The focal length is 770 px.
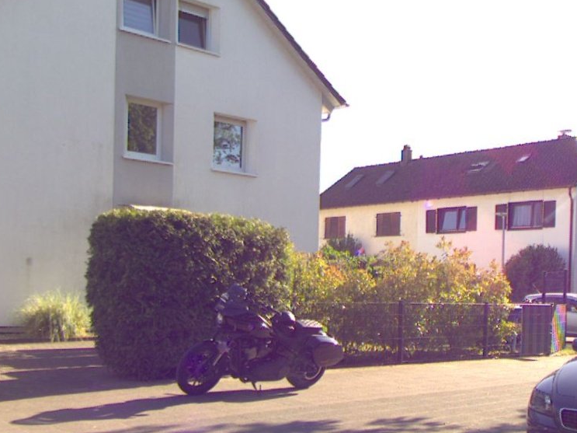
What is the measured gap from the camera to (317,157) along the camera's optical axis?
21.8 m

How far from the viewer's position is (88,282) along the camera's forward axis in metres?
10.4

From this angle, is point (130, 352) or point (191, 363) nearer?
point (191, 363)

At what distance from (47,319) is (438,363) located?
770cm

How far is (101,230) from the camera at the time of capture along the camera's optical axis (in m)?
10.2

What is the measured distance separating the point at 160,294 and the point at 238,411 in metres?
2.56

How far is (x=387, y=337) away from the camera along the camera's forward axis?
13.4 metres

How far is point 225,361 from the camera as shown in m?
9.13

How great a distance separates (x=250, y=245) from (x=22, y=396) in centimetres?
390

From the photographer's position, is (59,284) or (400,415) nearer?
(400,415)

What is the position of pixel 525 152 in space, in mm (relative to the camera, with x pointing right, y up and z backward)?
(12106, 3080, -40061)

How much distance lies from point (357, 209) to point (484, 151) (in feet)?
25.3

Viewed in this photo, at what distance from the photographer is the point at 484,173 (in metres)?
39.8

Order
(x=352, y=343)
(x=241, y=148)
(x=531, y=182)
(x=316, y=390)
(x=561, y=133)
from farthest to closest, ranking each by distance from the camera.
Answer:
(x=561, y=133) → (x=531, y=182) → (x=241, y=148) → (x=352, y=343) → (x=316, y=390)

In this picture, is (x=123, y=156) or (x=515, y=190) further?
(x=515, y=190)

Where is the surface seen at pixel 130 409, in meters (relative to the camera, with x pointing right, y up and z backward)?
(-1.65, -1.93, -7.87)

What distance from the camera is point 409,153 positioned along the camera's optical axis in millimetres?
47663

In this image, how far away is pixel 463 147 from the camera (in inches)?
1760

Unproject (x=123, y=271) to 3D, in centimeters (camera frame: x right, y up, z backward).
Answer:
(-214, -69, -989)

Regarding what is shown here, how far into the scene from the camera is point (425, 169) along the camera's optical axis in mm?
44556

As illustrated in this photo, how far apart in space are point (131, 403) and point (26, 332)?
26.7 feet

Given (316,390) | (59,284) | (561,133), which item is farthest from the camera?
(561,133)

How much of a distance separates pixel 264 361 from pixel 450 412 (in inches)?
91.6
